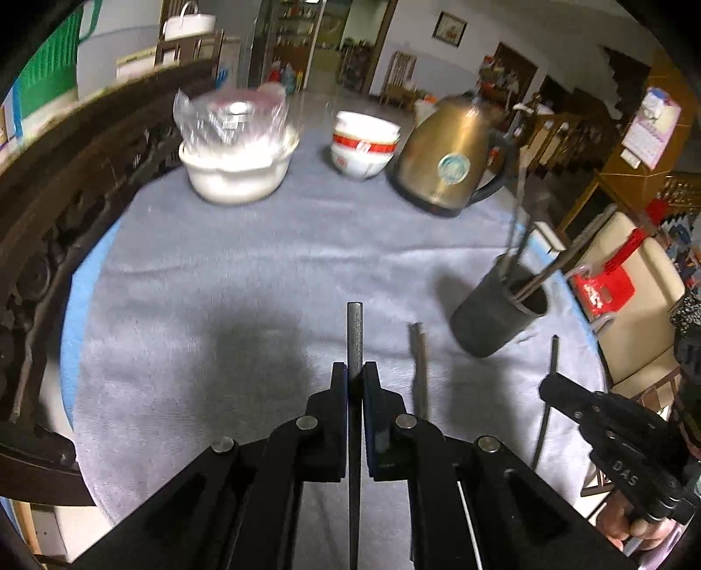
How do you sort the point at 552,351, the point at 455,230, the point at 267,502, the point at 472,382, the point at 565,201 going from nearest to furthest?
the point at 267,502
the point at 552,351
the point at 472,382
the point at 455,230
the point at 565,201

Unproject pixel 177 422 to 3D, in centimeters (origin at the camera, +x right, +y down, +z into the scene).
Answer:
(-15.1, 10.7, 18.4)

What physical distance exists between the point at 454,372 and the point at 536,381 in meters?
0.143

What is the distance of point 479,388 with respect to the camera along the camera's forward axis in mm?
271

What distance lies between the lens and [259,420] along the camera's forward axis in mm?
207

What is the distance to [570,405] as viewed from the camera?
0.126 meters

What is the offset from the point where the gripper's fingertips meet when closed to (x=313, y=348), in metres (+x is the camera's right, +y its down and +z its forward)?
(-0.035, 0.011, 0.128)

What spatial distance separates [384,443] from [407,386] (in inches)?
7.62

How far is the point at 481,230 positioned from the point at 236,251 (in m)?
0.439

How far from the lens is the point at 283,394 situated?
226 mm

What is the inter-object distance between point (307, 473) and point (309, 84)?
488.5 centimetres

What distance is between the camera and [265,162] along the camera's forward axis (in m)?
0.296

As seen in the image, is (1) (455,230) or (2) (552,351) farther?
(1) (455,230)

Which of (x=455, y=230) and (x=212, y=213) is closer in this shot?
(x=212, y=213)

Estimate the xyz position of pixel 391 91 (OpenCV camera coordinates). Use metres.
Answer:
(0.646, -3.282, 3.248)

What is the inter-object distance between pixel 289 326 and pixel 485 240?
0.395 meters

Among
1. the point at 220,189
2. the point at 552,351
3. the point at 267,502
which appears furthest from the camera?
the point at 220,189

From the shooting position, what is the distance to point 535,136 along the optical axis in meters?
2.051

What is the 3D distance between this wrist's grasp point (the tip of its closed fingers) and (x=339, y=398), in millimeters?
36

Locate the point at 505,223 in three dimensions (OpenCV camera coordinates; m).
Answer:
(0.360, -0.179, 0.530)

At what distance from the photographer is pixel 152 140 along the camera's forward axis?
36.0cm

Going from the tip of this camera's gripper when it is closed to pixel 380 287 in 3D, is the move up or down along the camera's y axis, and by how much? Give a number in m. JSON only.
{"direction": "up", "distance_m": 0.051}

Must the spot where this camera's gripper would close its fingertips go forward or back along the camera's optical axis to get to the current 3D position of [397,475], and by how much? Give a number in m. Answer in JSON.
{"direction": "back", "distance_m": 0.063}

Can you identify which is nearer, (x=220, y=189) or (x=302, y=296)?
(x=302, y=296)

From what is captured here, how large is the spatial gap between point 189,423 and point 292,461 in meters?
0.187

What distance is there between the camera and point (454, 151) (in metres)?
0.364

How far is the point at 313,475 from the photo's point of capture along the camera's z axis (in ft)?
0.218
